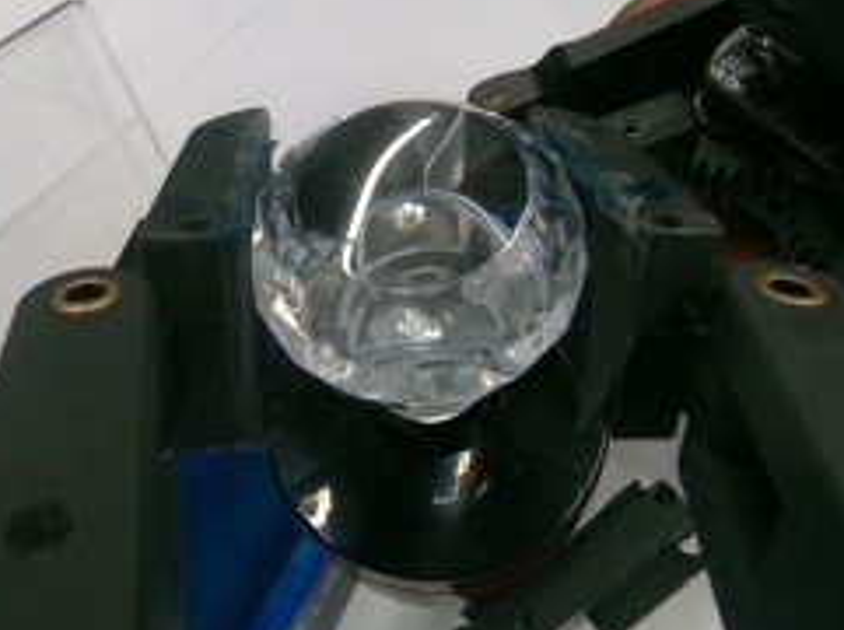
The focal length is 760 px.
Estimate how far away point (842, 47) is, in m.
0.106
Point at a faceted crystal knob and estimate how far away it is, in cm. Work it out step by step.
Position in the image: (418, 253)
Opposite edges: (281, 339), (558, 167)
Apparent span = √((558 - 281)² + (339 - 167)²) = 326 px
Physical span ≈ 4.2 cm
Distance = focal length × physical span / apparent span = 760 × 4.2 / 326 = 9.8 cm
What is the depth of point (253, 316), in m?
0.090
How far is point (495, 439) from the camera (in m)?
0.104
